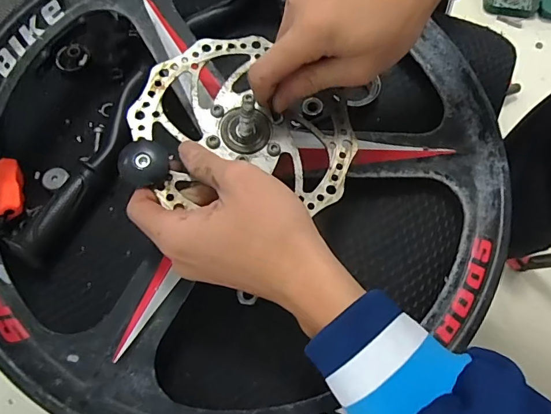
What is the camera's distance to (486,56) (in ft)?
1.319

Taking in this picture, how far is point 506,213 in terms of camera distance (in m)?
0.316

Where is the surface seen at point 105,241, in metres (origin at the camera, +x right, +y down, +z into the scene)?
(-0.139, 0.029, 0.346)

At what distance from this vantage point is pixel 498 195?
32.6 cm

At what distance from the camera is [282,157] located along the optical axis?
28.9cm

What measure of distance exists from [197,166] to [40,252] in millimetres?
154

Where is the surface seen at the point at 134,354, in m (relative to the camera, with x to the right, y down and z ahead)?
(-0.091, 0.095, 0.270)

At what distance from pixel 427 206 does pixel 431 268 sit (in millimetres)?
51

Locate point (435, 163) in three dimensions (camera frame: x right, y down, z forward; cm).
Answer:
(12.9, -3.5, 33.8)

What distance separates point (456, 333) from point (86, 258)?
11.23 inches

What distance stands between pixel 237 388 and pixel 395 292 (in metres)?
0.134

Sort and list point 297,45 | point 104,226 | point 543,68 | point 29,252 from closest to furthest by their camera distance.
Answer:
1. point 297,45
2. point 29,252
3. point 104,226
4. point 543,68

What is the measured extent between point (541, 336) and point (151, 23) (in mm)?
839

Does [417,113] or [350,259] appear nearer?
[350,259]

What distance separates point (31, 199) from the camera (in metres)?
0.356

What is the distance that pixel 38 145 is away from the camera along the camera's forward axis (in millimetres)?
386

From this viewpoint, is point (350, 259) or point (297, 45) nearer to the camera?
point (297, 45)

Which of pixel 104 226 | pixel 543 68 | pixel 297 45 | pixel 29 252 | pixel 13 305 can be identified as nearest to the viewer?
pixel 297 45

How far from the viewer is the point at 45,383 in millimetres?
253

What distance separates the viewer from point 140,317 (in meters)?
0.278

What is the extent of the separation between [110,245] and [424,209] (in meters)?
0.259

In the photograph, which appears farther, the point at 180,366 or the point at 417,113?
the point at 417,113

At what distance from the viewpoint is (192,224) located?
0.232 m
